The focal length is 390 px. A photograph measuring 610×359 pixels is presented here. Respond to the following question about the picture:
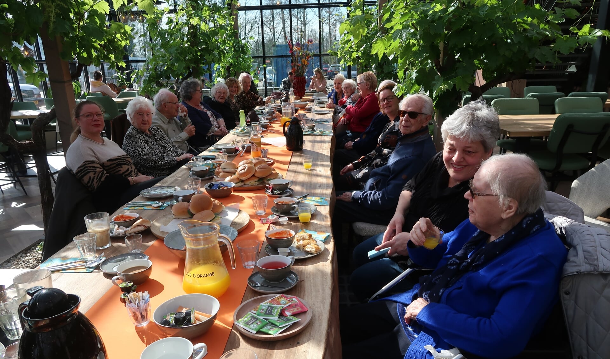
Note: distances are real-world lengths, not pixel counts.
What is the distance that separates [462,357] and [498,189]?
0.58 meters

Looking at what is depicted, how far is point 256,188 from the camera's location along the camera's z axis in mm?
2420

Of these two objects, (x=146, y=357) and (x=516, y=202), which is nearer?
(x=146, y=357)

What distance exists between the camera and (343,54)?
8.41m

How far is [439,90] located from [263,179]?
1326 millimetres

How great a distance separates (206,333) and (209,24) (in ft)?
23.1

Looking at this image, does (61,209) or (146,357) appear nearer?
(146,357)

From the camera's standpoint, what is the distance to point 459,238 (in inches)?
68.9

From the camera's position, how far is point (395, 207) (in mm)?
2637

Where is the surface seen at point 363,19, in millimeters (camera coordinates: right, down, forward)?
(645, -1755, 4285)

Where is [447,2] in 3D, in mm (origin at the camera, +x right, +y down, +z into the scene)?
(881, -1096, 2426)

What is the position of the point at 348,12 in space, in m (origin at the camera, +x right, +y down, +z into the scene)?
(1.21, -4.67, 10.92)

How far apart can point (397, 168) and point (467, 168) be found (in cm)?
65

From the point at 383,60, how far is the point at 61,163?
5.83 metres

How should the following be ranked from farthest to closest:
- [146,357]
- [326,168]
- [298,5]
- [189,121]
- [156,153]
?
[298,5], [189,121], [156,153], [326,168], [146,357]

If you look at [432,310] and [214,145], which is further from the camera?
[214,145]

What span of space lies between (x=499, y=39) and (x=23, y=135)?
24.3ft

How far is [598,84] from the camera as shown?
7.37 m

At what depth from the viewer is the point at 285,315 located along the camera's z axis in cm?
116

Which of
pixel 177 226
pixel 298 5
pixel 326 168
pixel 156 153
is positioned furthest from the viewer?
pixel 298 5

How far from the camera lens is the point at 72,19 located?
2.73 m

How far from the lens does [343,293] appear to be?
9.07 ft

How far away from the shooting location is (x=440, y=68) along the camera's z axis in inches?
109
